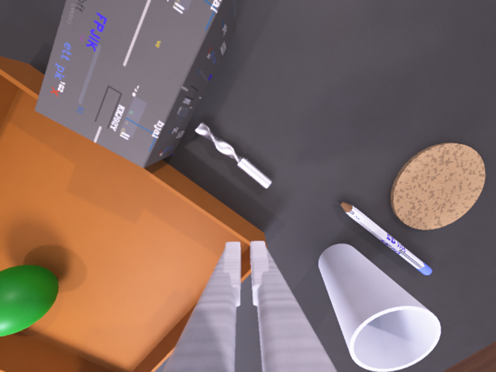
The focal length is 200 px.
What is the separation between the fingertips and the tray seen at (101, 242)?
approximately 18.1 centimeters

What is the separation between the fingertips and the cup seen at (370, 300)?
approximately 11.1 centimeters

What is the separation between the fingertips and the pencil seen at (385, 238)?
approximately 18.0 centimeters

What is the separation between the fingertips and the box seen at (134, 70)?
approximately 11.5 centimeters

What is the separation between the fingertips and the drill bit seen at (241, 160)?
approximately 9.2 centimeters

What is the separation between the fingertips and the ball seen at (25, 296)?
approximately 21.4 centimeters

